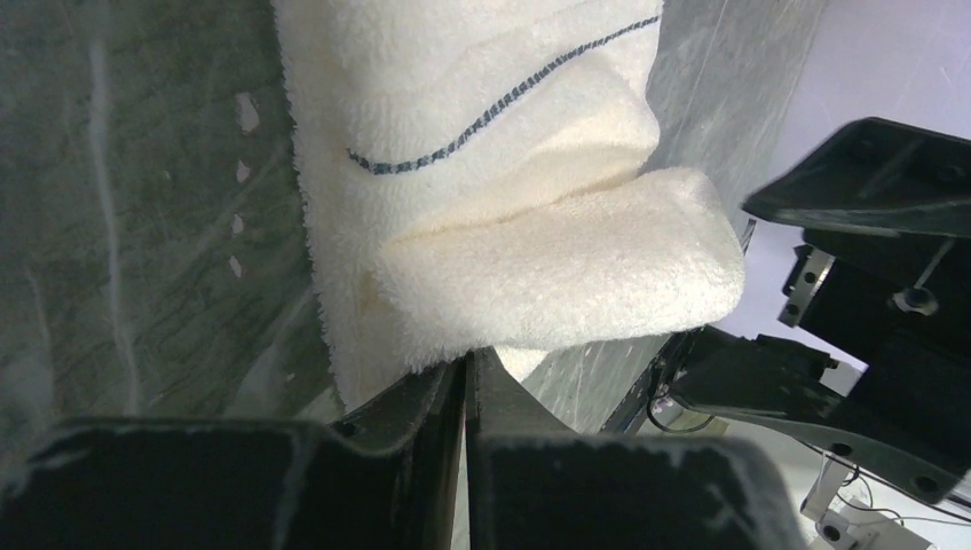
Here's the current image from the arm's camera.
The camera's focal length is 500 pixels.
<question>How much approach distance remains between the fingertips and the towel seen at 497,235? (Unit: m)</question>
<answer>0.016 m</answer>
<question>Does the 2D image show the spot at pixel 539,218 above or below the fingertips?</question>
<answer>above</answer>
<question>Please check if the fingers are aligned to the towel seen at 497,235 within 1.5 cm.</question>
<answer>nope</answer>
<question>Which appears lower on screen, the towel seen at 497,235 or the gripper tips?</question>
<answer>the gripper tips</answer>
